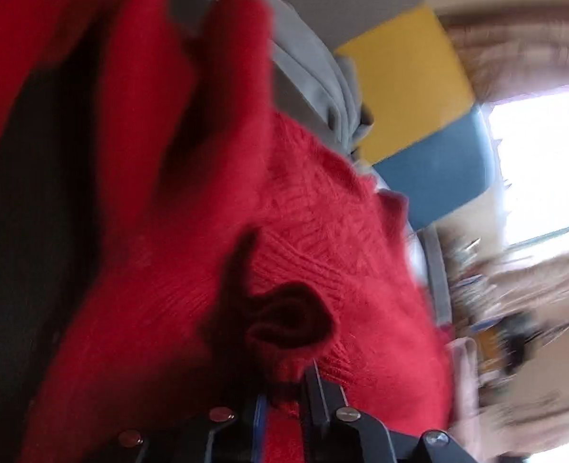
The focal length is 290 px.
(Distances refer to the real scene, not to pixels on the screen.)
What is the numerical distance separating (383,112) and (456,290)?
99.7 cm

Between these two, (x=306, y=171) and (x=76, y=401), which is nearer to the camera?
(x=76, y=401)

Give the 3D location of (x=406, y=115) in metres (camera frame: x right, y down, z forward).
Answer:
(0.364, -0.363, 0.790)

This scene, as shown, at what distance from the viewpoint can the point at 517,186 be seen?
1.20 metres

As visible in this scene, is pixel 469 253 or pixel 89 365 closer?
pixel 89 365

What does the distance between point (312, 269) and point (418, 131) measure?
0.86 meters

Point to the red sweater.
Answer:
[311, 256]

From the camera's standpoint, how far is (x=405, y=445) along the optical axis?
58 mm

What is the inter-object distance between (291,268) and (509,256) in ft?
6.38

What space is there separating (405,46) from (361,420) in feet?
2.93

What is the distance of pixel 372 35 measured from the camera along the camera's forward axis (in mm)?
645

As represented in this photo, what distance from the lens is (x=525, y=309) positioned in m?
1.38

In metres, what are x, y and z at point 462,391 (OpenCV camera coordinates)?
(0.405, 0.337, 0.491)

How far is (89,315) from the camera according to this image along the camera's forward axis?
0.08 meters

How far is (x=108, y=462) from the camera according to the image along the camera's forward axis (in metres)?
0.04

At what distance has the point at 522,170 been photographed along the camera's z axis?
113.1 centimetres

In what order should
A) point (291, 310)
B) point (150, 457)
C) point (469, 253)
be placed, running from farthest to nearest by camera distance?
point (469, 253)
point (291, 310)
point (150, 457)

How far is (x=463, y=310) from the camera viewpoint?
1.19 metres
